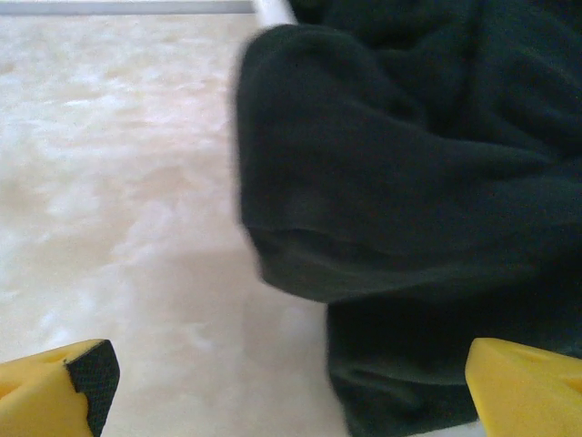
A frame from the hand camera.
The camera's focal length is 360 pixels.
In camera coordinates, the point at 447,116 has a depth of 123 mm.
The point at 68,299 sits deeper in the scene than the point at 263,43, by 73 mm.
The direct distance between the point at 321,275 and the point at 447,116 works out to 70 mm.
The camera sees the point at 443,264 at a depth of 98 mm.
